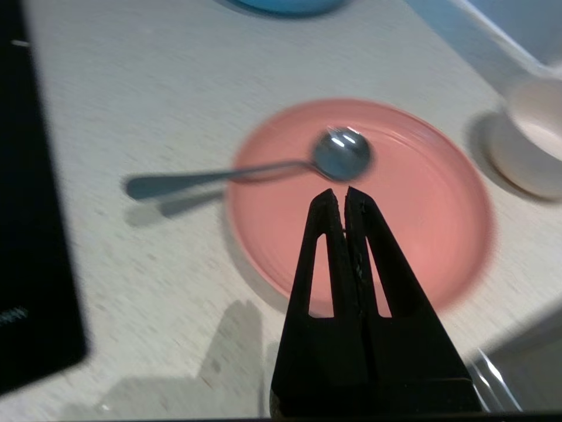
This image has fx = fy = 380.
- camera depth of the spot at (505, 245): 27.6 cm
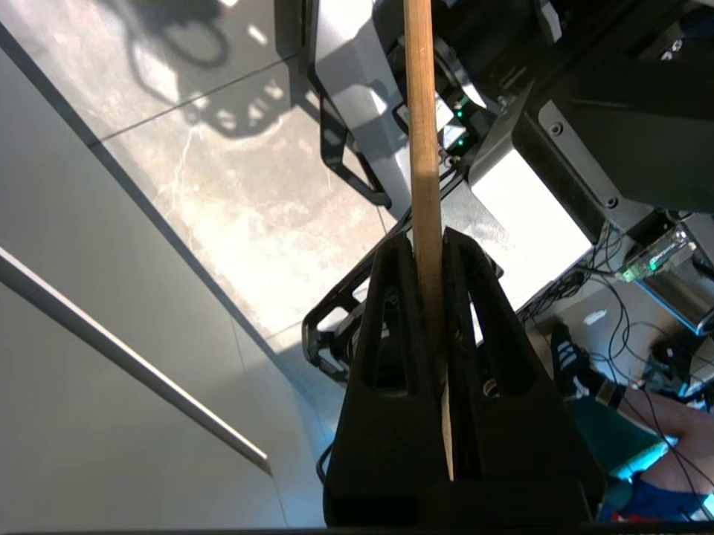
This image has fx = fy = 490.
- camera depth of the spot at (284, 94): 88.2 cm
